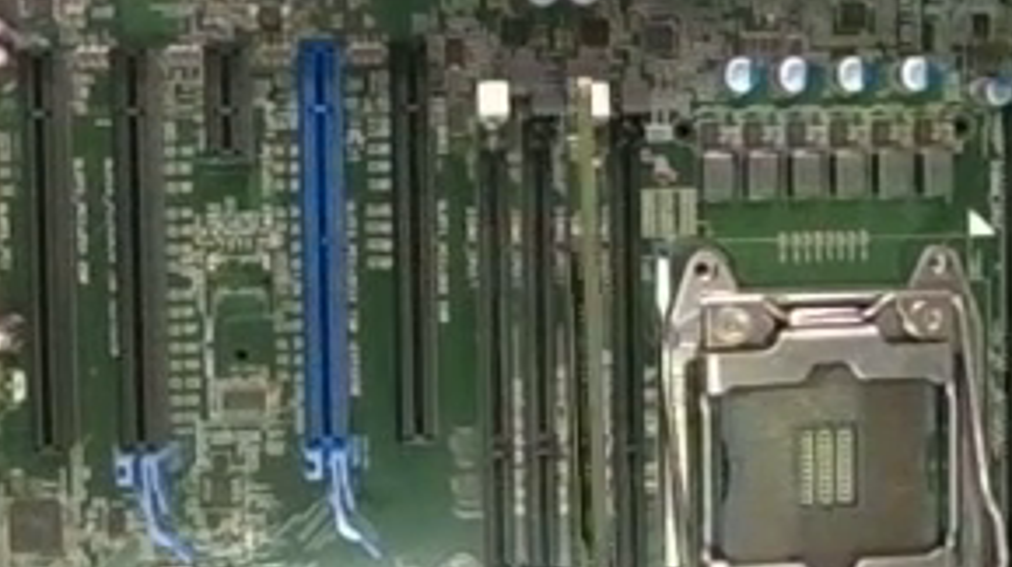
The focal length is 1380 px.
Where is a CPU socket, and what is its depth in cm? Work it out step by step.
Pixel: (835, 516)
Edges: (670, 460), (989, 460)
Apparent span = 989 - 670 = 319 px
Actual span: about 7.7 cm
Depth = focal length * actual span / apparent span = 1380 * 7.7 / 319 = 33.3 cm
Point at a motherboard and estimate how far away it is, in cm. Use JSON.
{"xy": [320, 243], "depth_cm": 30.8}
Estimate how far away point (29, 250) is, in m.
0.305
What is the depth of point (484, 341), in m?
0.320
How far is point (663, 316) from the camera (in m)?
0.322
